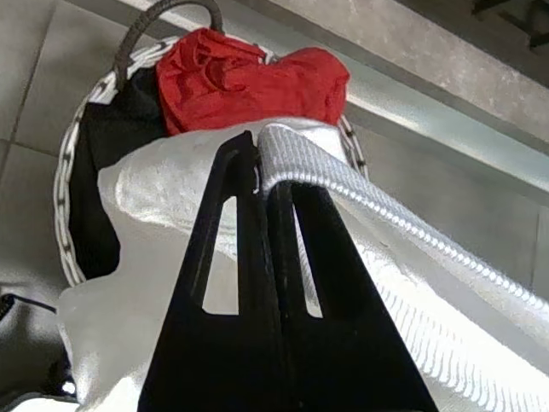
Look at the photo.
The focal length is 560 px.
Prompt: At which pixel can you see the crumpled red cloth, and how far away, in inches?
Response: (242, 85), 23 inches

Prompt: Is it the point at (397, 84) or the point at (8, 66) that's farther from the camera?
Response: point at (397, 84)

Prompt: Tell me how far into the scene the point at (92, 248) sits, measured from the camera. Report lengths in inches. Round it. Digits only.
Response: 21

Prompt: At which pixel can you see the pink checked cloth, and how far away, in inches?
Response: Not visible

